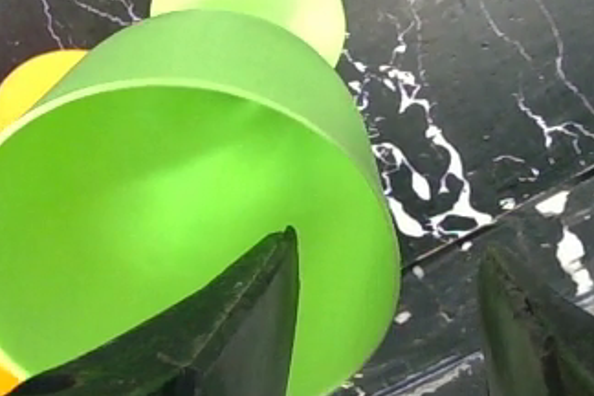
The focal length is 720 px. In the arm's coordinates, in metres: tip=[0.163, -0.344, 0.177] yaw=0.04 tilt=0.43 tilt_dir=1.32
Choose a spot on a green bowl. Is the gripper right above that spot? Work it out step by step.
Green bowl: pixel (200, 134)
Where the gripper would land: (384, 253)
Error right in the picture ≈ -0.044 m
Error up in the picture ≈ 0.002 m
Picture right, in the arm's axes = (cos(yaw), sin(yaw)) = (cos(0.04), sin(0.04)) = (0.999, 0.040)
Picture up, in the arm's axes = (-sin(yaw), cos(yaw)) = (-0.040, 0.999)
Move = error right × picture right + error up × picture up = -0.044 × (0.999, 0.040) + 0.002 × (-0.040, 0.999) = (-0.044, 0.000) m
New position = tip + move = (0.163, -0.344) + (-0.044, 0.000) = (0.119, -0.344) m
Distance to move = √((-0.044)² + 0.000²) = 0.044 m
Lined up (within 0.02 m)? 0.044 ≥ 0.02, so no
